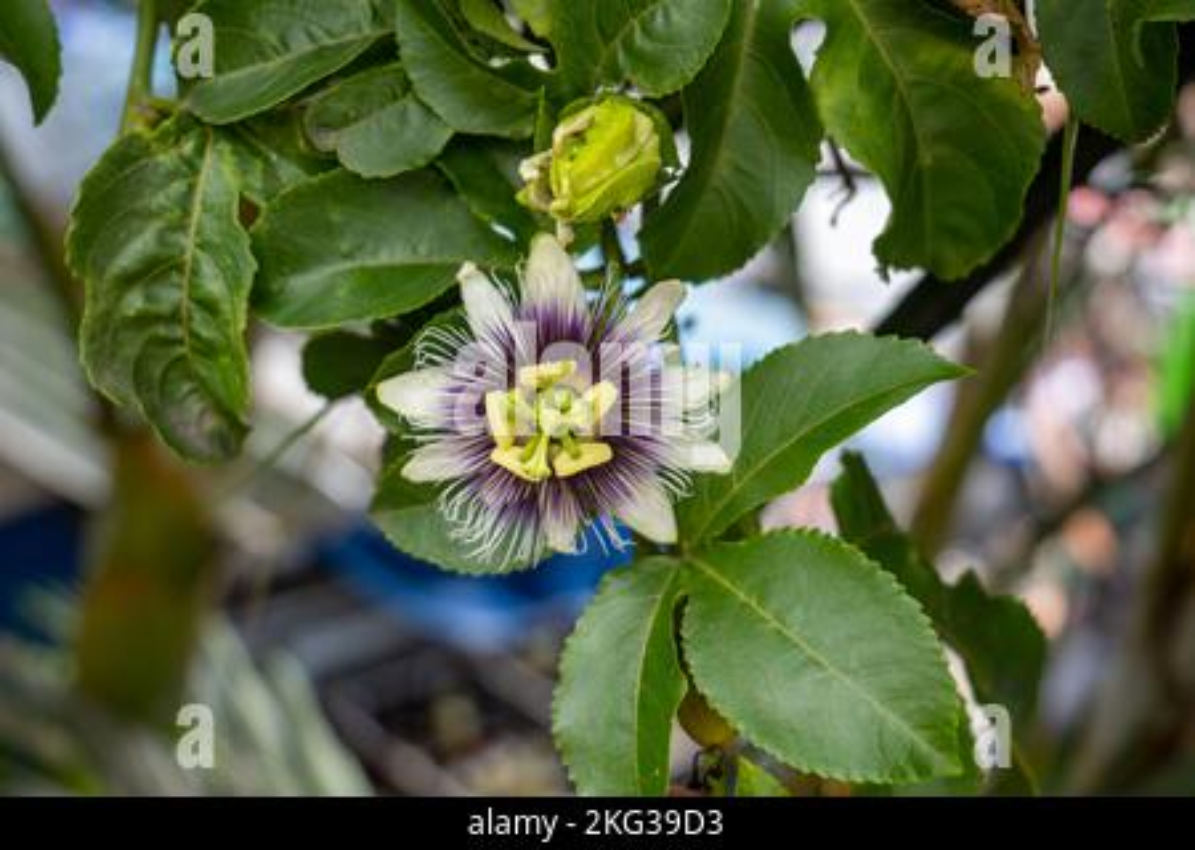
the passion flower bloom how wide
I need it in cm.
~6.6 centimetres
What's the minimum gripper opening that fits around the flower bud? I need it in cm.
~2.1 centimetres
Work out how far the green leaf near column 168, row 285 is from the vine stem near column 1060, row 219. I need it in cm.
~18.0 centimetres
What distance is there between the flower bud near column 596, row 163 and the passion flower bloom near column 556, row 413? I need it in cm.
~5.0 centimetres
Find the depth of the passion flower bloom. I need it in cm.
~50.8 centimetres
